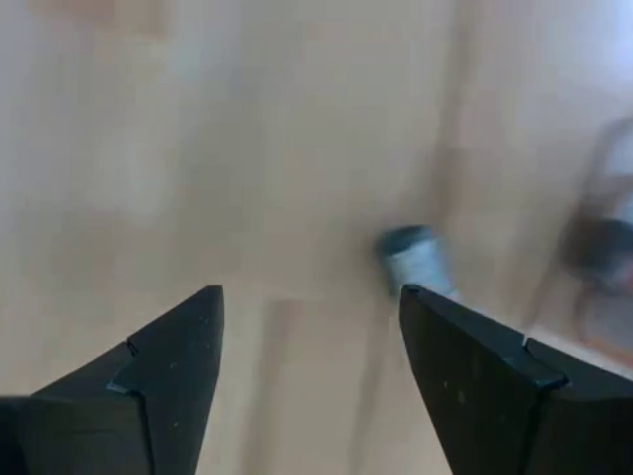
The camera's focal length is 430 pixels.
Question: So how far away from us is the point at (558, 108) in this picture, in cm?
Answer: 17.5

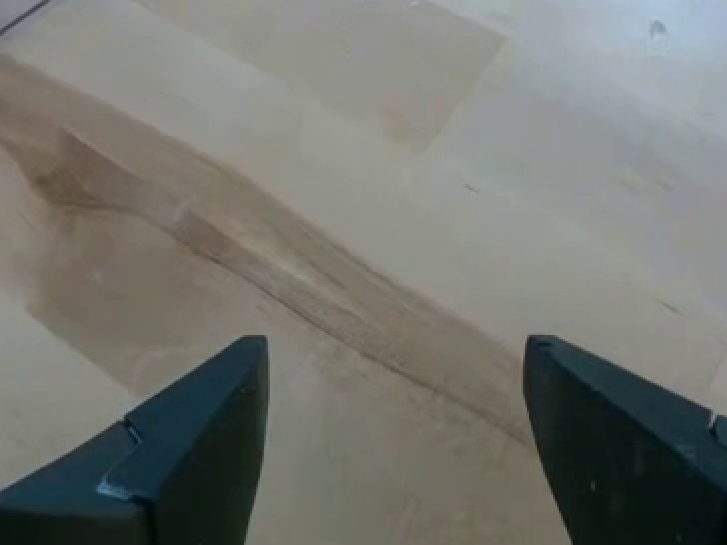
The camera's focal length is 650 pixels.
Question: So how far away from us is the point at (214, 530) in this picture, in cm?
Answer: 7.7

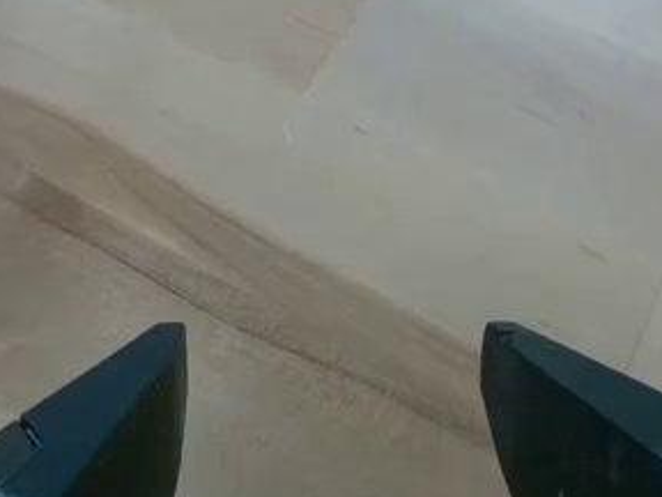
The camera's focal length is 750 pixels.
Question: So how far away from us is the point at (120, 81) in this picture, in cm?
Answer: 16.6

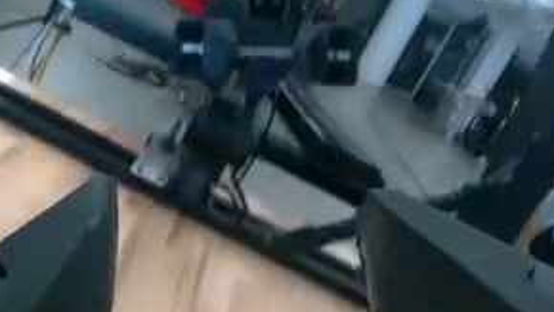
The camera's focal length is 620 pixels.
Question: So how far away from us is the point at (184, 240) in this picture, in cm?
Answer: 61.1

